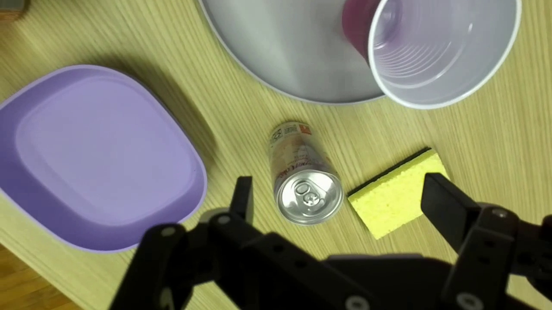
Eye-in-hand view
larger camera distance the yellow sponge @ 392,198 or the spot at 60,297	The spot at 60,297.
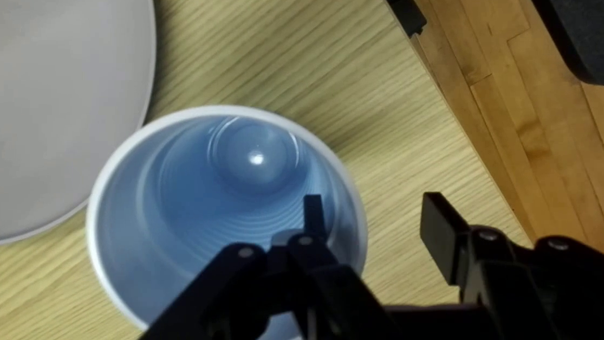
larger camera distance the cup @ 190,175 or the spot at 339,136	The spot at 339,136.
